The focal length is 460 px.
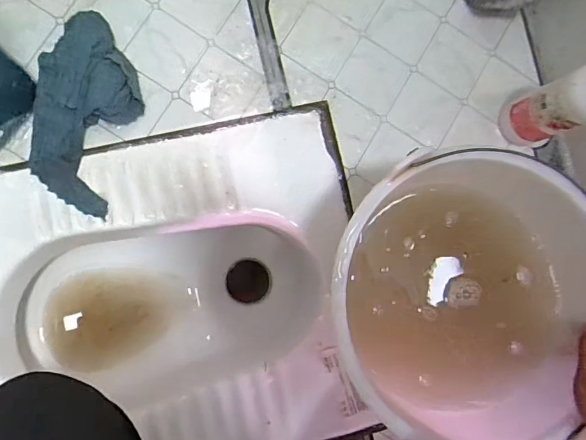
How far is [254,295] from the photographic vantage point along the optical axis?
2.562ft

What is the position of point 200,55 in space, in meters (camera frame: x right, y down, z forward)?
(-0.124, -0.219, 0.609)

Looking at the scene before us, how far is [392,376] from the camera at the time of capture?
1.665ft

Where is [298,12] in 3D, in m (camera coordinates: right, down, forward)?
(0.007, -0.286, 0.630)

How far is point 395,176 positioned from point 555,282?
0.226m

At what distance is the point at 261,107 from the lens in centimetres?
61.9

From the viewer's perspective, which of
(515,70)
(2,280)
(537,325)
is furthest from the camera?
(515,70)

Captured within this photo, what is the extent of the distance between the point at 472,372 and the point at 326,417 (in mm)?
216

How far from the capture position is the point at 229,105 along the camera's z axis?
61.2cm

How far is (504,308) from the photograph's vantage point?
0.494 meters

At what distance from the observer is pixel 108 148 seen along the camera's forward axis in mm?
595

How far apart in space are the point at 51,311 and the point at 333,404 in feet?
1.441

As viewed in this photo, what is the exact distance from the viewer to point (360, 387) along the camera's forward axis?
1.396 feet

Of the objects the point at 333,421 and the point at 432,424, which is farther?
the point at 333,421

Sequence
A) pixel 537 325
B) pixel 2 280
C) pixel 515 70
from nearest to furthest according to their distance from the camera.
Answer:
pixel 537 325 → pixel 2 280 → pixel 515 70

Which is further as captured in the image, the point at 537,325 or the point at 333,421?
the point at 333,421

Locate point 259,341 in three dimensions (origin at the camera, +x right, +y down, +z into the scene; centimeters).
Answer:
(-5.1, 18.5, 69.1)

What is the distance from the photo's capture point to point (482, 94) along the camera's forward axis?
643 mm

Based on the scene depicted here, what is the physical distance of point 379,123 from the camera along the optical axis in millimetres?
636

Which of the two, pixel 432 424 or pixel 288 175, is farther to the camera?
pixel 288 175

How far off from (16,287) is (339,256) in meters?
0.436

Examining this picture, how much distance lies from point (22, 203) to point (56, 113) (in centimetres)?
12.6

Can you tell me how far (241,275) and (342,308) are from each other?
0.396 metres
